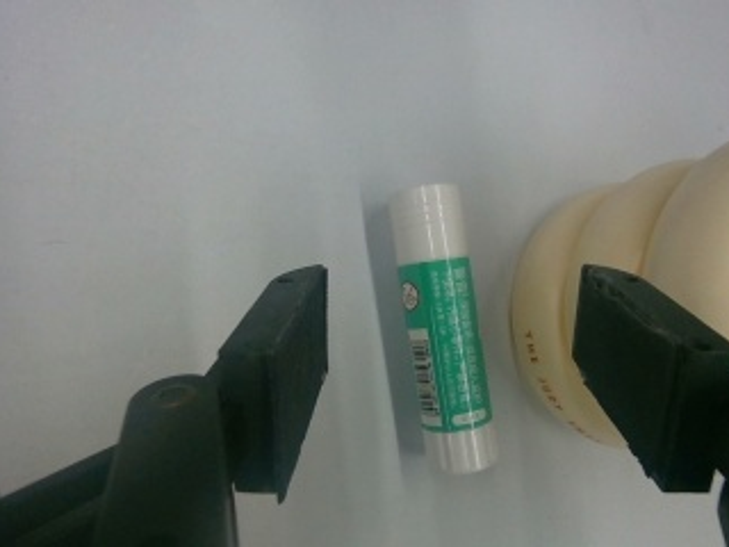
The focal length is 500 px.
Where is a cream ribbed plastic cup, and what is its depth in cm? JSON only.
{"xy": [723, 283], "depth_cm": 11.2}
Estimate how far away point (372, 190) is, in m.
0.185
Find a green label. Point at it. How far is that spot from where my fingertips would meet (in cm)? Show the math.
Where the fingertips would meet: pixel (446, 301), depth ~ 11.2 cm
Green label: pixel (443, 343), depth ~ 16.2 cm
Ahead = object depth - fingertip depth = 16.2 - 11.2 = 5.0 cm
Right of the fingertips ~ 0.3 cm
Down from the fingertips ~ 1.6 cm
Straight-line distance = sqrt(ahead**2 + right**2 + down**2) = sqrt(5.0**2 + 0.3**2 + 1.6**2) = 5.3 cm
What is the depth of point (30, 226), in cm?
14.8
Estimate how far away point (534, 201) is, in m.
0.208
